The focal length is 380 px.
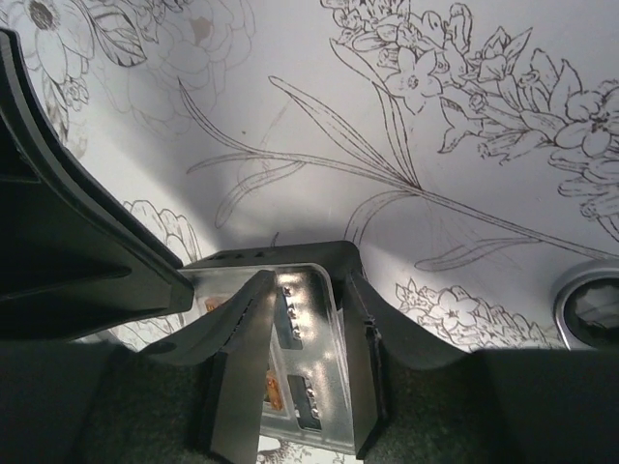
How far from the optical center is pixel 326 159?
0.550 feet

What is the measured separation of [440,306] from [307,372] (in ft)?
0.205

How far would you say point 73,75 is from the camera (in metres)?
0.232

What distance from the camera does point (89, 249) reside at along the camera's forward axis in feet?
0.444

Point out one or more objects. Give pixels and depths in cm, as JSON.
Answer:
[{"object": "fuse box", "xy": [261, 259], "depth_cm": 16.2}]

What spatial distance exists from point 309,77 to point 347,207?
0.058m

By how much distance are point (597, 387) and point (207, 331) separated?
2.82 inches

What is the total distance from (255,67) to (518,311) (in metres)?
0.152

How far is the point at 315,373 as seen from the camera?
0.155m

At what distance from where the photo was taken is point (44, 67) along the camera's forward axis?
9.58 inches

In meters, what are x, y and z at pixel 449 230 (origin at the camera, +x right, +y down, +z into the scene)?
(0.054, -0.001, 0.151)

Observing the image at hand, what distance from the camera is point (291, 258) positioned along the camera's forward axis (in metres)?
0.153

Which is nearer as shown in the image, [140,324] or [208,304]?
[208,304]

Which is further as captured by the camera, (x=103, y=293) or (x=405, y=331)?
(x=103, y=293)

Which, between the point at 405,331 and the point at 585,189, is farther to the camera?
the point at 585,189

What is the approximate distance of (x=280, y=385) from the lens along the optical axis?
163 mm

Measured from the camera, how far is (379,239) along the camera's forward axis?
0.543ft

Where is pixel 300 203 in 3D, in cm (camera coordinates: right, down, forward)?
(-0.6, -1.5, 18.0)
